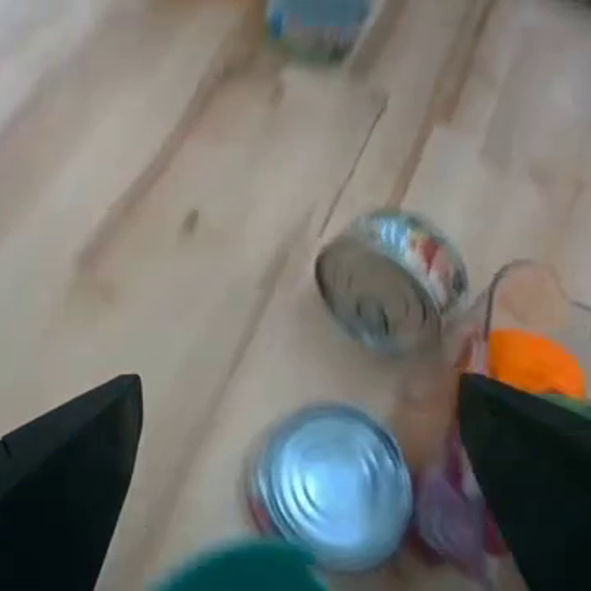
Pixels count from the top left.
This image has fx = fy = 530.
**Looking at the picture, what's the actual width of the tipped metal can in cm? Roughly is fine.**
8 cm.

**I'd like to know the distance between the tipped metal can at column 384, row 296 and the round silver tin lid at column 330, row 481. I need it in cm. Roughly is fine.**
11 cm.

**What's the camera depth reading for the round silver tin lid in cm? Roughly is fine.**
28 cm.

